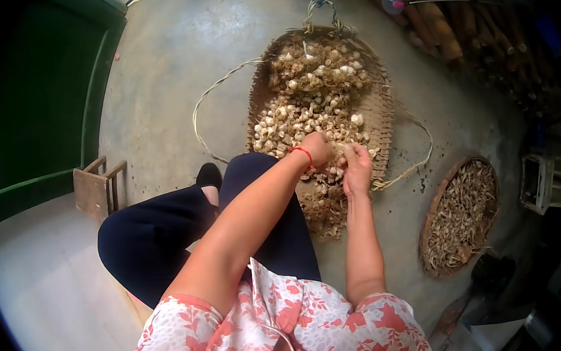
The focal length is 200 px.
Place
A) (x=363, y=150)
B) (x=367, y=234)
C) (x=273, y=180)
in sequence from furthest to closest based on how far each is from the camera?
(x=363, y=150) → (x=367, y=234) → (x=273, y=180)

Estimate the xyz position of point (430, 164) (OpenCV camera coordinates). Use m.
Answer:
(0.573, -0.045, 0.622)

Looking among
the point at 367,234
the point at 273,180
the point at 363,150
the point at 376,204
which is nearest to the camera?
the point at 273,180

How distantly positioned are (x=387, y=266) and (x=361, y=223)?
0.53m

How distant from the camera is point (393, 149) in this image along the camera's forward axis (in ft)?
2.02

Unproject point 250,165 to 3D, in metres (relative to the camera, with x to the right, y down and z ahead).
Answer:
(-0.060, -0.021, 0.401)

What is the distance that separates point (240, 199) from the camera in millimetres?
276

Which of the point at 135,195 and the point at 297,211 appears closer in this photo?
the point at 297,211

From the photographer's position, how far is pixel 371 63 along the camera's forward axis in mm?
482

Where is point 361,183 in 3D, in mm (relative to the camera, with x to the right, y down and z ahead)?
(168, 16, 402)

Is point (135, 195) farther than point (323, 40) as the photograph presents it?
Yes

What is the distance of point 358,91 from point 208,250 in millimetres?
588

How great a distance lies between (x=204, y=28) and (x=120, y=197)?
0.76 m

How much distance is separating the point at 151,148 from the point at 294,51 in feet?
1.92

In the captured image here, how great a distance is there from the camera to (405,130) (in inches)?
23.73

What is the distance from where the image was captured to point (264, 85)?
0.54 meters

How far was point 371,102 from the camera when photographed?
557 mm

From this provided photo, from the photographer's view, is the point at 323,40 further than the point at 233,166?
Yes

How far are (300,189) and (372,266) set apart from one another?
1.148 ft

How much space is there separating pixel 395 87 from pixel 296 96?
1.189 feet

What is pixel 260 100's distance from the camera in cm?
54.4

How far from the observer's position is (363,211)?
40.0cm

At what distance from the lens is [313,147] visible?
1.188ft
